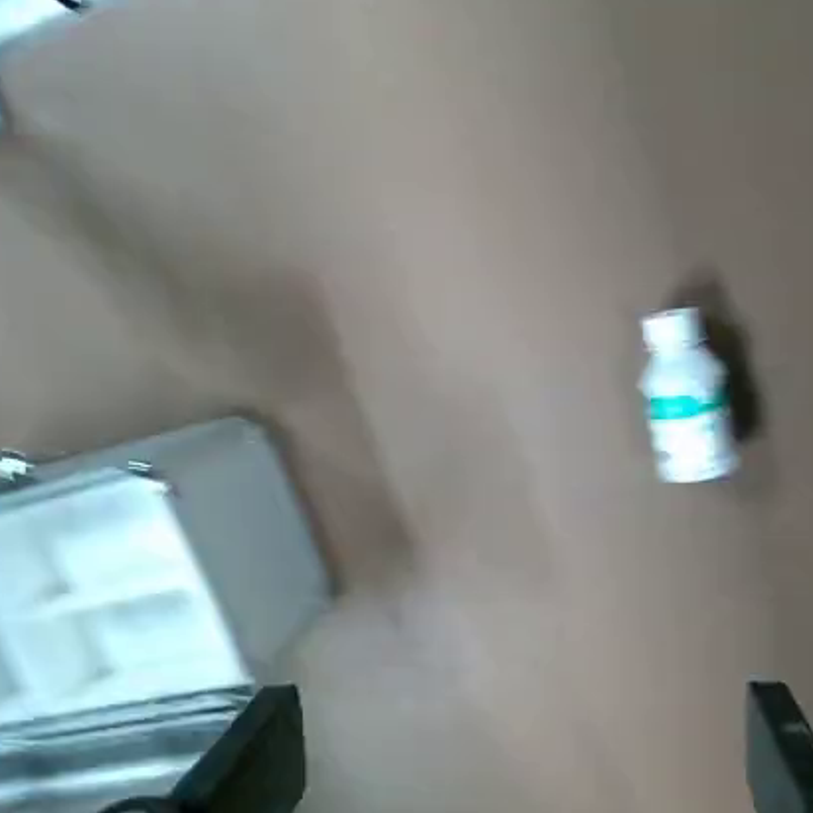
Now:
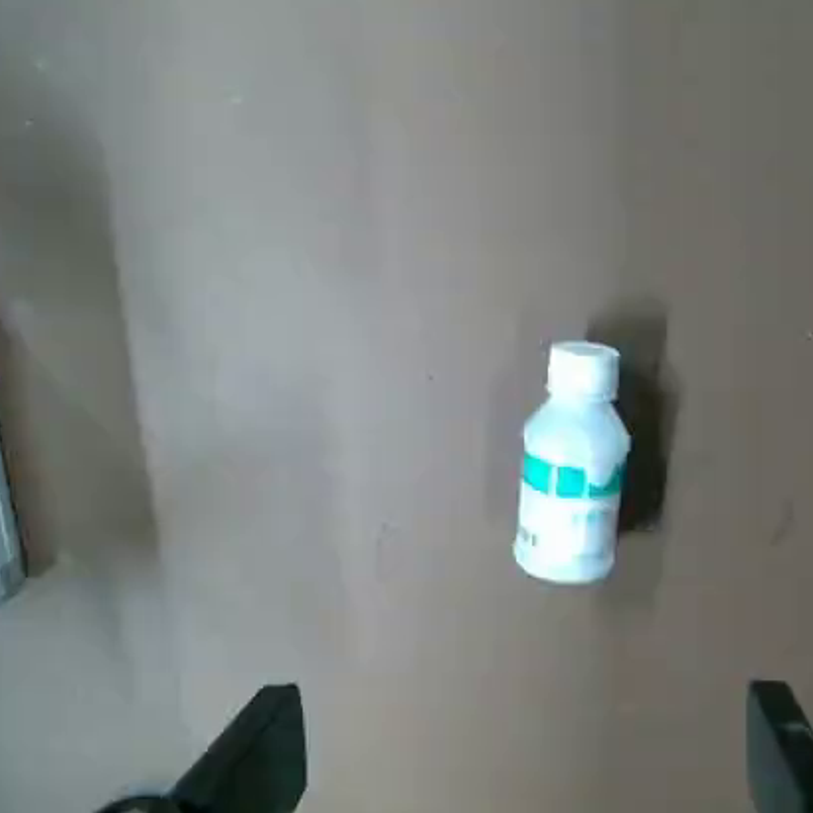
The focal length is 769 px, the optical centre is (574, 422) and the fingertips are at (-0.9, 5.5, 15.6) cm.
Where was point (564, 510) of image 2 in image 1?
[685, 426]
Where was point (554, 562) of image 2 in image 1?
[690, 468]
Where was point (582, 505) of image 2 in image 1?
[697, 420]
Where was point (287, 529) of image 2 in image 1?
[497, 509]
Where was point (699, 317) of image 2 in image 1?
[746, 268]
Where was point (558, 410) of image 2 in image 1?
[661, 360]
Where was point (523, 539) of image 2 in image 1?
[661, 458]
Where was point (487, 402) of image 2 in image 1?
[610, 375]
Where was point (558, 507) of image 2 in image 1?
[681, 425]
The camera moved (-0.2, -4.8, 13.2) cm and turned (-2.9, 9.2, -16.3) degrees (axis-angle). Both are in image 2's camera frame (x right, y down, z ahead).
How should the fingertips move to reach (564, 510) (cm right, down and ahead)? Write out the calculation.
Same point in image 1: (685, 426)
Lens distortion: small
Corrected for the turn = (685, 426) rotated by (2.9, -9.2, 16.3) degrees = (562, 401)
Parallax in y = 401 - 510 = -109 px
Pixels from centre = 401 - 422 = -21 px
Depth = (focal length · move down - pixels from centre · move ahead) / parallax = (769 · (-4.8) - (-21) · 13.2) / (-109) = (-3691.2 - (-277.2)) / (-109) = -3414 / (-109) = 31.3 cm
Right of the camera = (x - centre x) · depth / focal length = (564 - 574) · 31.3 / 769 = -0.4 cm
Down from the camera = (y - centre y) · depth / focal length = (510 - 422) · 31.3 / 769 = 3.6 cm
From the fingertips = (right, down, depth) - fingertips = (-0.4, 3.6, 31.3) - (-0.9, 5.5, 15.6) = (0.5, -1.9, 15.7) cm
Would closing now pinch that exact spot? no
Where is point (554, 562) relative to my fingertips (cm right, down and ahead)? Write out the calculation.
Same point in image 1: (690, 468)
Lens distortion: small
Corrected for the turn = (690, 468) rotated by (2.9, -9.2, 16.3) degrees = (555, 442)
Parallax in y = 442 - 562 = -120 px
Pixels from centre = 442 - 422 = 20 px
Depth = (focal length · move down - pixels from centre · move ahead) / parallax = (769 · (-4.8) - 20 · 13.2) / (-120) = (-3691.2 - 264) / (-120) = -3955.2 / (-120) = 33.0 cm
Right of the camera = (x - centre x) · depth / focal length = (554 - 574) · 33.0 / 769 = -0.9 cm
Down from the camera = (y - centre y) · depth / focal length = (562 - 422) · 33.0 / 769 = 6.0 cm
From the fingertips = (right, down, depth) - fingertips = (-0.9, 6.0, 33.0) - (-0.9, 5.5, 15.6) = (0.0, 0.5, 17.4) cm
Would closing now pinch that exact spot? no
